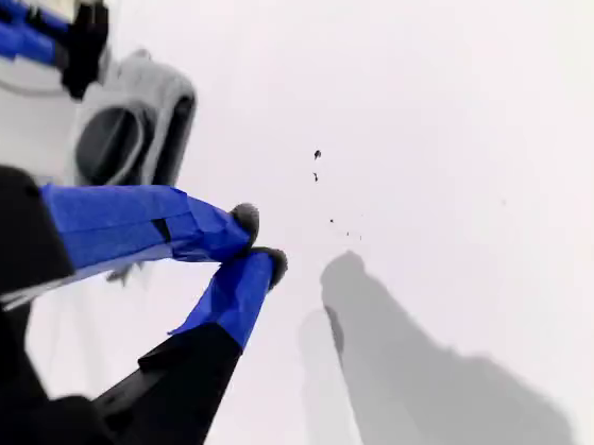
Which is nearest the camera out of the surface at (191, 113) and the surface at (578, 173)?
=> the surface at (578, 173)
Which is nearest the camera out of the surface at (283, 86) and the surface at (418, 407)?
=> the surface at (418, 407)
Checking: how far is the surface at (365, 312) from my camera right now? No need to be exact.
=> 15 centimeters
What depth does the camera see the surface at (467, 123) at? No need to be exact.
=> 13 centimeters
